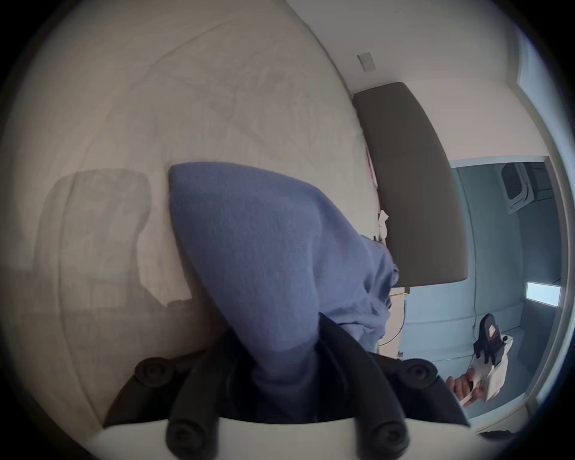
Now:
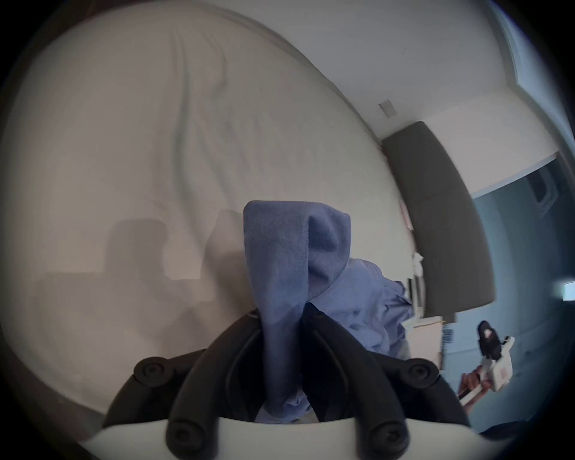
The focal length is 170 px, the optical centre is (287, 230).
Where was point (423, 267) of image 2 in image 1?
[387, 228]
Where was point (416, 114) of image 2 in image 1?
[397, 75]
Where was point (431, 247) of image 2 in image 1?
[396, 208]
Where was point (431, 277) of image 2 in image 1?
[394, 240]
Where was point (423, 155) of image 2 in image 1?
[398, 114]
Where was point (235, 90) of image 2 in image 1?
out of view
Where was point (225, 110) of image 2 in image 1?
out of view
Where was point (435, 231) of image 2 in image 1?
[404, 193]
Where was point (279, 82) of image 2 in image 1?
out of view
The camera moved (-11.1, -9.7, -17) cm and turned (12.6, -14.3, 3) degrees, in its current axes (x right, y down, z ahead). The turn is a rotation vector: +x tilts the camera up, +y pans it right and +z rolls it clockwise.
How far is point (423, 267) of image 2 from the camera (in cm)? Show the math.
Same point in image 1: (387, 228)
Lens distortion: too large to triangulate
Estimated depth ≈ 82.7 cm
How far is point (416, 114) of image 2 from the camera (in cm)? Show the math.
Same point in image 1: (397, 75)
Lens distortion: too large to triangulate
Estimated depth ≈ 97.3 cm
